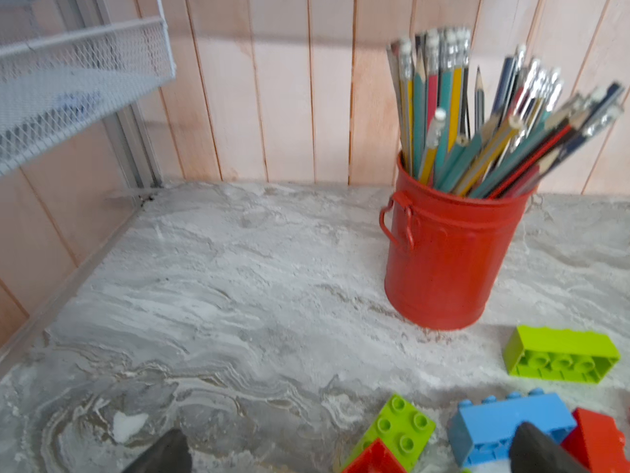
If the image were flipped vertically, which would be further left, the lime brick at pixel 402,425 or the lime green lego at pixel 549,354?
The lime brick.
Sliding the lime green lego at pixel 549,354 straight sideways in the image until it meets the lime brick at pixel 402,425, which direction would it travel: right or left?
Left.
